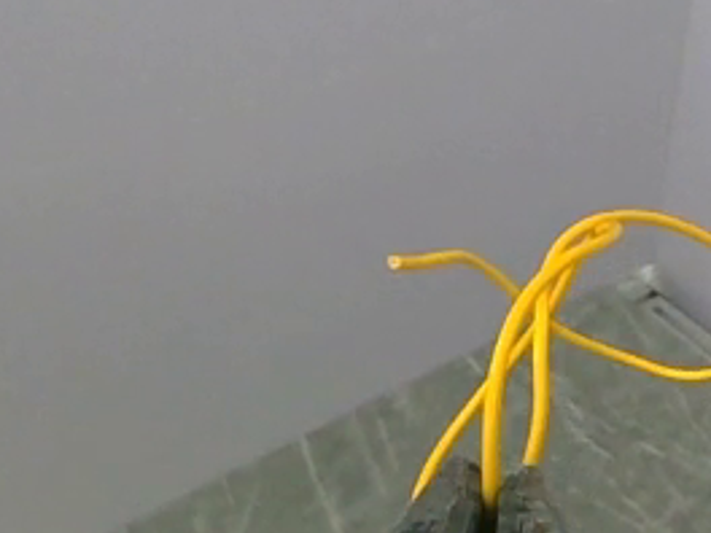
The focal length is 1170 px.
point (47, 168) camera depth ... 695 mm
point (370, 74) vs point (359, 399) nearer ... point (370, 74)
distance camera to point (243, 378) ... 865 mm
